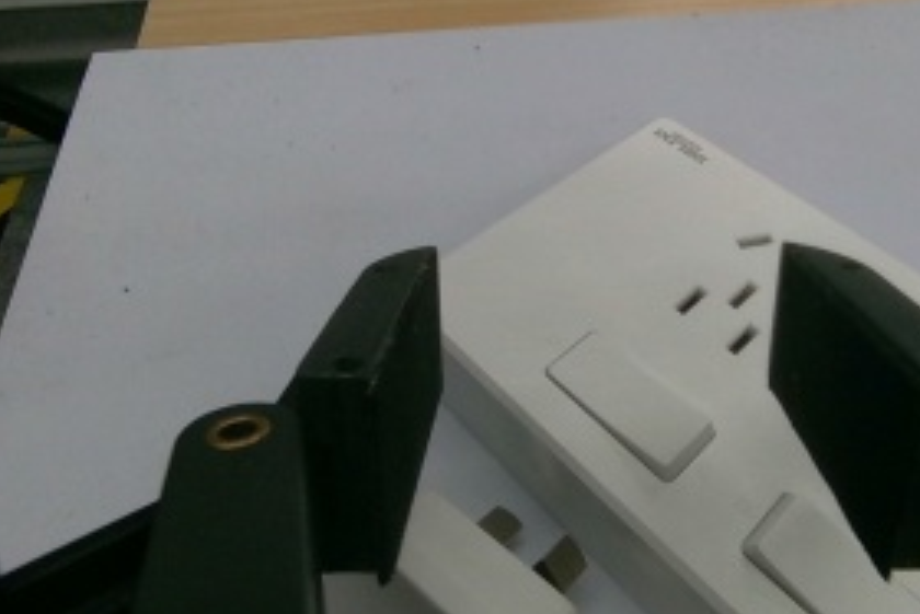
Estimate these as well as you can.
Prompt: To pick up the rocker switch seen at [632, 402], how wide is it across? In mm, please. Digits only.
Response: 14

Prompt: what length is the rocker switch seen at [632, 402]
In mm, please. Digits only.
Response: 30

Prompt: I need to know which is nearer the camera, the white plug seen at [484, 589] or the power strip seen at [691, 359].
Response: white plug

